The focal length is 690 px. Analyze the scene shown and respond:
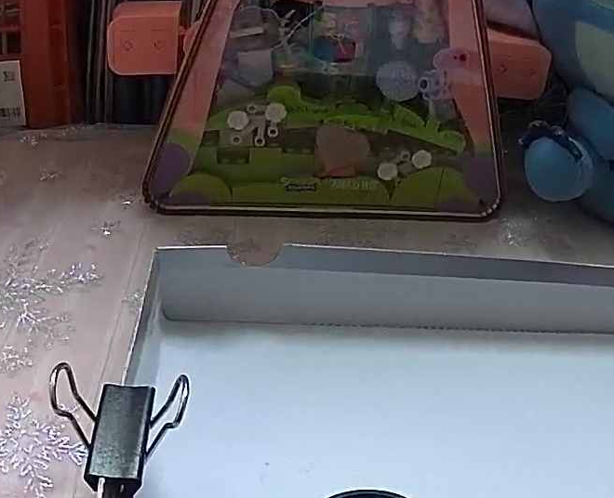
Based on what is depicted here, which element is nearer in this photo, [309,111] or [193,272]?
[193,272]

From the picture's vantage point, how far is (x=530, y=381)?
25.4 cm

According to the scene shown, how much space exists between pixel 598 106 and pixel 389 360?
19.3 cm

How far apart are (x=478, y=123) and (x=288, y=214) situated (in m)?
0.11

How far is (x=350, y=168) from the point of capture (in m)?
0.35

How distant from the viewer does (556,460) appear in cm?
22.3

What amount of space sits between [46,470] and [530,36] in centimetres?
31.8

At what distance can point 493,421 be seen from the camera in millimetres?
236

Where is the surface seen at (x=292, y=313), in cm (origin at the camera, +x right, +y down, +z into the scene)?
(-0.6, 2.5, 26.8)

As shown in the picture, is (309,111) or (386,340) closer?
(386,340)

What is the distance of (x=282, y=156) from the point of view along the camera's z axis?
1.127 ft

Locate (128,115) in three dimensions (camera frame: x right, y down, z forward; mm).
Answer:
(-110, -85, 417)

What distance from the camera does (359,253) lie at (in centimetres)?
26.2

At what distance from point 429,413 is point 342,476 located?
0.04 metres

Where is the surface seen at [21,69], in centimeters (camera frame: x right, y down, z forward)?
(-17.3, -11.4, 38.9)

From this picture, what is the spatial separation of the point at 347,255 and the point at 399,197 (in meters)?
0.10

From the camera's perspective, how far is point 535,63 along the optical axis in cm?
35.3

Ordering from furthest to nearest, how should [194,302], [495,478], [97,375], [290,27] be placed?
[290,27]
[194,302]
[97,375]
[495,478]

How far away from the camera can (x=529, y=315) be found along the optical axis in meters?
0.28

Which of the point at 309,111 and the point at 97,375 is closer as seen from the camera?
the point at 97,375

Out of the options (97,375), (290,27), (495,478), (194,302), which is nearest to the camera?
(495,478)

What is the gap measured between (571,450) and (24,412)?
194 millimetres

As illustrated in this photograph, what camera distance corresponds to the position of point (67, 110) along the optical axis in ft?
1.32
